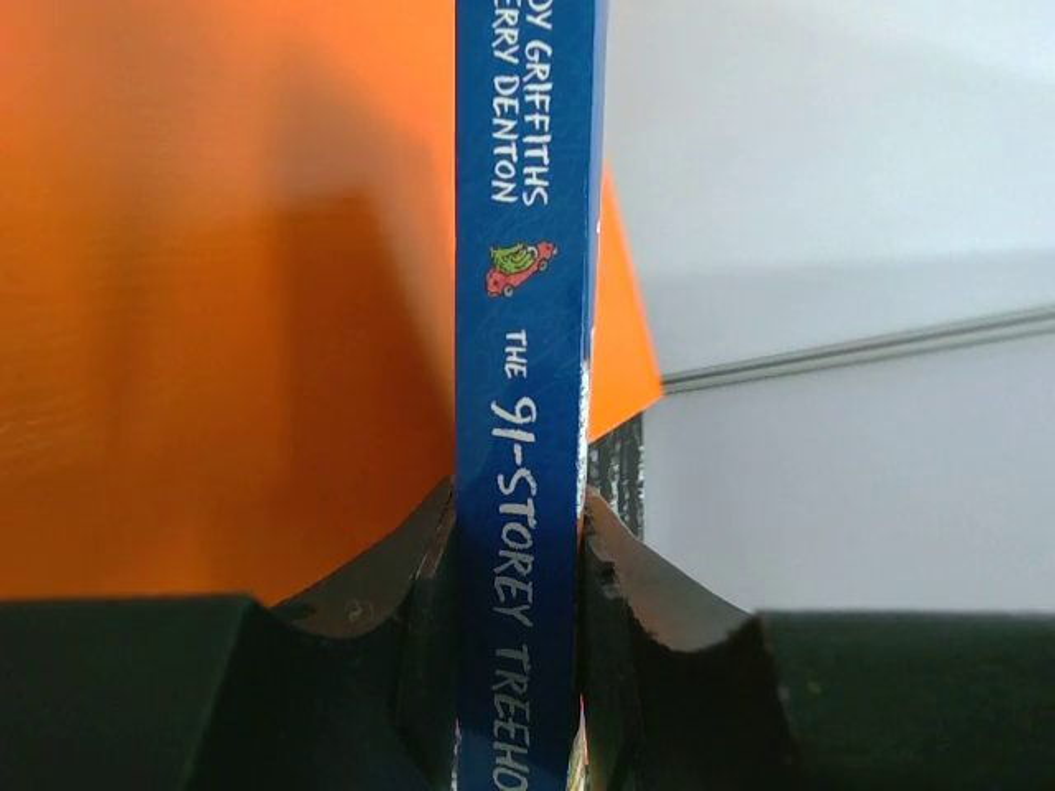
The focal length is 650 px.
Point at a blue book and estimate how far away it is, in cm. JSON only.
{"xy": [529, 53], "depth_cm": 9.7}
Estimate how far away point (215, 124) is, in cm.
18.3
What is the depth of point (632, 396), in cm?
36.4
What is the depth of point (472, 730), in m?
0.12
